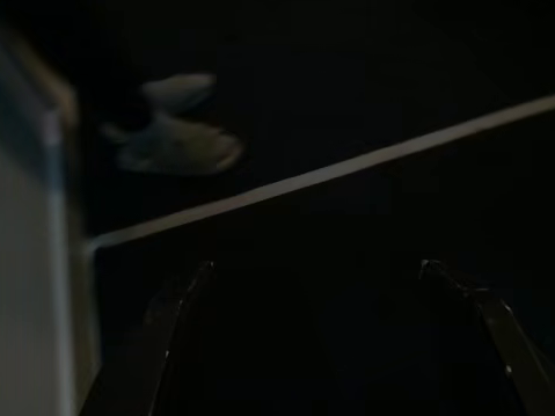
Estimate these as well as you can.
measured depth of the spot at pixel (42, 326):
76.0 centimetres
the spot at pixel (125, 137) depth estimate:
102.2 centimetres
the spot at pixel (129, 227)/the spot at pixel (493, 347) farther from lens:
the spot at pixel (129, 227)
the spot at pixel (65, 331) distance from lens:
80.0 centimetres
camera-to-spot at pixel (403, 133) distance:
100.4 centimetres
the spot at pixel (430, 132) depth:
99.7 centimetres
